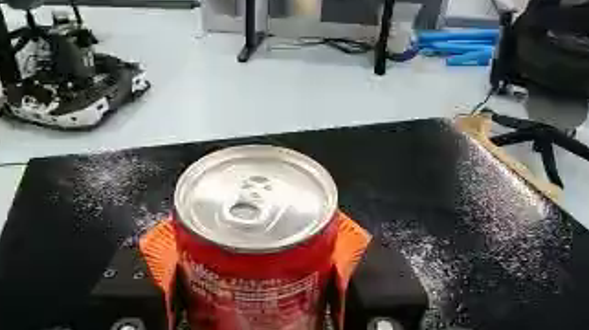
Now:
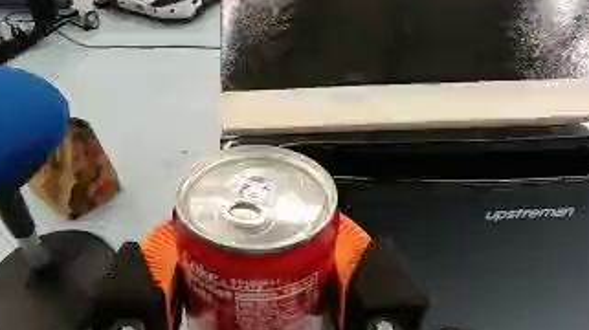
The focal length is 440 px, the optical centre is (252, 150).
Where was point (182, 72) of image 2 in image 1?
hidden
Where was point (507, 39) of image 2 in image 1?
out of view
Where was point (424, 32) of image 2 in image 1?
out of view
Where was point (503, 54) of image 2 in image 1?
out of view
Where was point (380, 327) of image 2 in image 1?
on the gripper
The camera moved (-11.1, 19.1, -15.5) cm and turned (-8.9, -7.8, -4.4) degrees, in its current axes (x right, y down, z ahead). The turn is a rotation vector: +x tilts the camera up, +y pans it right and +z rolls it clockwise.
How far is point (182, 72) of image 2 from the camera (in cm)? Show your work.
In image 1: hidden, so can't triangulate
Depth ≈ 192.7 cm
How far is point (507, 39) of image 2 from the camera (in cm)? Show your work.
In image 1: out of view, so can't triangulate
Depth ≈ 42.6 cm
